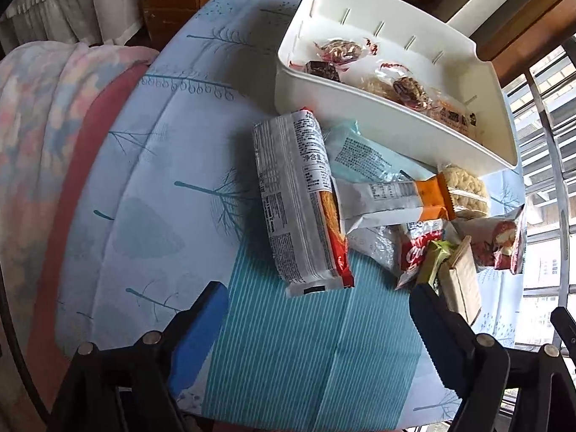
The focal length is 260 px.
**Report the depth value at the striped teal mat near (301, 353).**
Looks like 226mm.

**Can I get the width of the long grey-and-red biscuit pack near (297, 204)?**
Best guess: 60mm.

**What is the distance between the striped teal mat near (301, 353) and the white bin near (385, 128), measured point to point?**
Around 239mm, point to point.

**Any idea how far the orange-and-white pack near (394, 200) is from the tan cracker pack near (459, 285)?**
roughly 124mm

